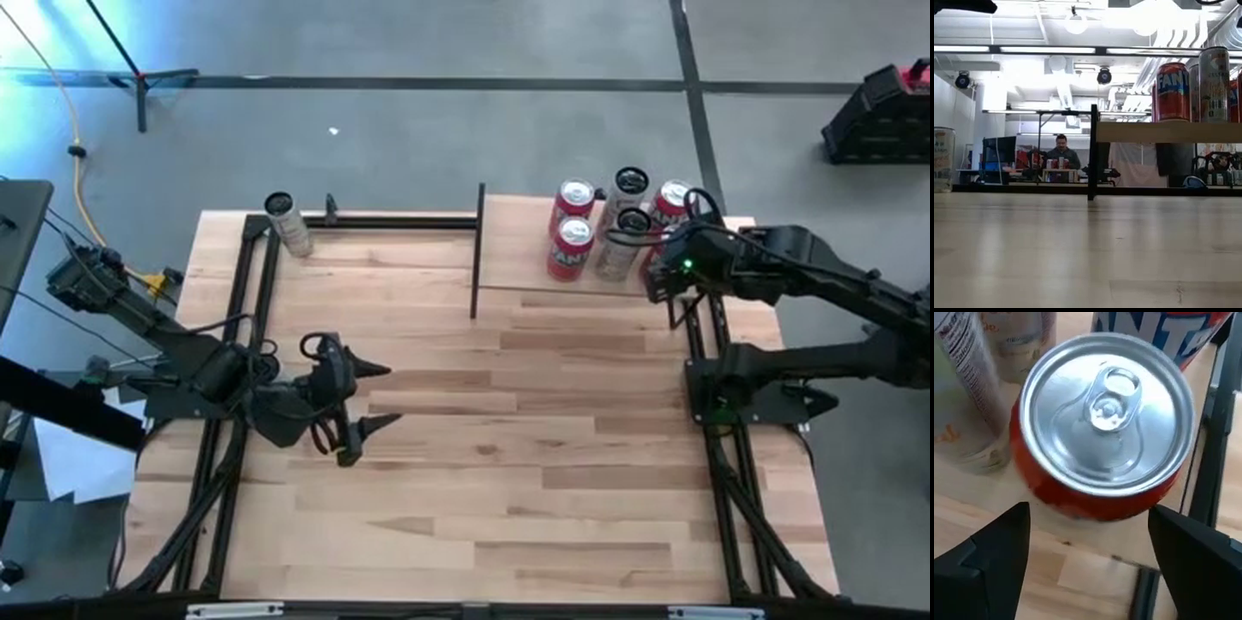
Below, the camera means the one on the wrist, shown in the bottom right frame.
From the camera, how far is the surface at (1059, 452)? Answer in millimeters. 89 mm or so.
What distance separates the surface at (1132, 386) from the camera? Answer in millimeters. It's roughly 92 mm from the lens.
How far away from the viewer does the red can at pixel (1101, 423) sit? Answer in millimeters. Approximately 88 mm.
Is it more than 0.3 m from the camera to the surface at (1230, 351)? No.
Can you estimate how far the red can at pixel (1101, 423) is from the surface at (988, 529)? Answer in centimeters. I'd say 4.7 cm.
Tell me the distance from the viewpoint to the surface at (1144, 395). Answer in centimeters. Approximately 9.7 cm.
